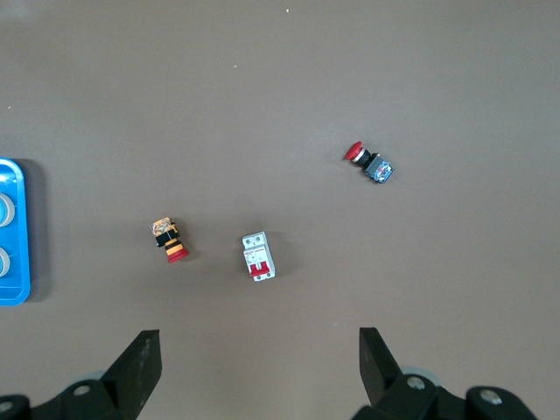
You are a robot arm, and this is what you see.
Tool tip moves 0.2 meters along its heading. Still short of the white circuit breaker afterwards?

Yes

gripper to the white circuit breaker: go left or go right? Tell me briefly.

left

